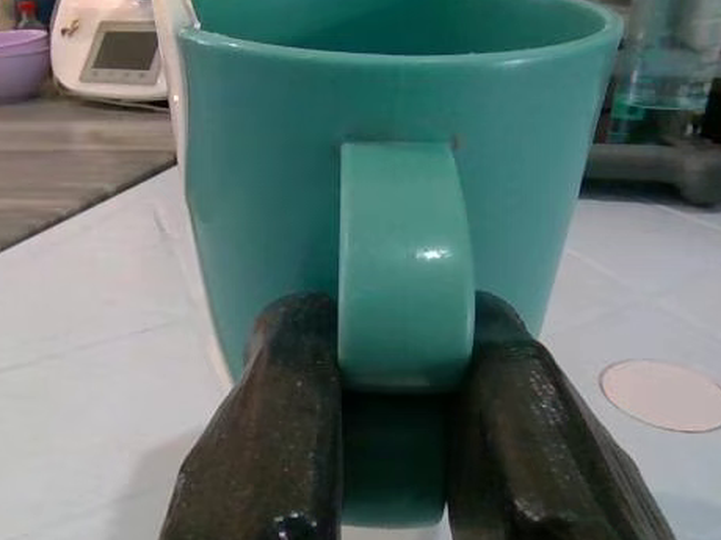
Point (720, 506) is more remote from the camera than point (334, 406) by 5.0 in.
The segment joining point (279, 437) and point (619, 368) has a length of 9.2 in.
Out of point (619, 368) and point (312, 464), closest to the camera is point (312, 464).
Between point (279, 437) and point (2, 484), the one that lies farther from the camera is point (2, 484).
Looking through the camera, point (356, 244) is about 2.9 in away.
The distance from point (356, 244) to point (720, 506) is 7.1 in.
